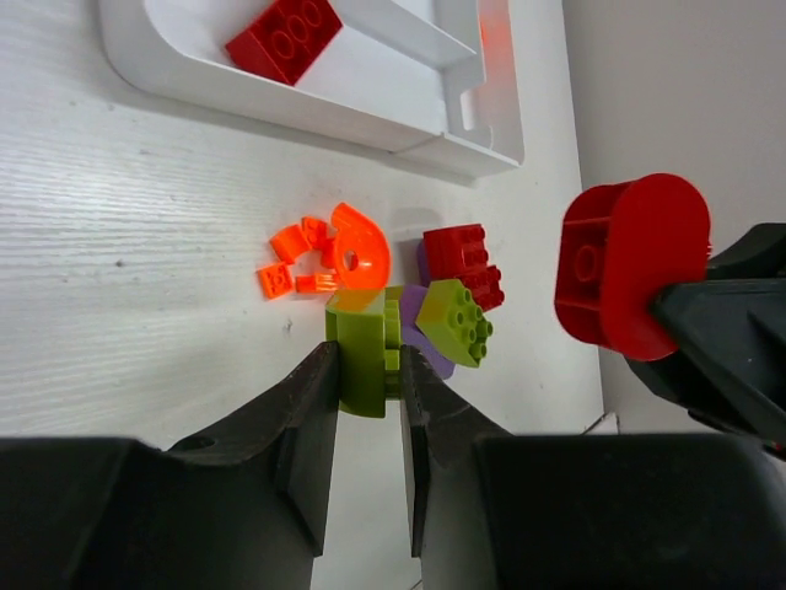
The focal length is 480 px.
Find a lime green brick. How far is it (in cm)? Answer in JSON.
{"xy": [451, 320], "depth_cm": 26.7}
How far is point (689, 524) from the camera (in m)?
0.03
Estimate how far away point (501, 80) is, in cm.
41.6
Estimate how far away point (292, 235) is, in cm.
25.4
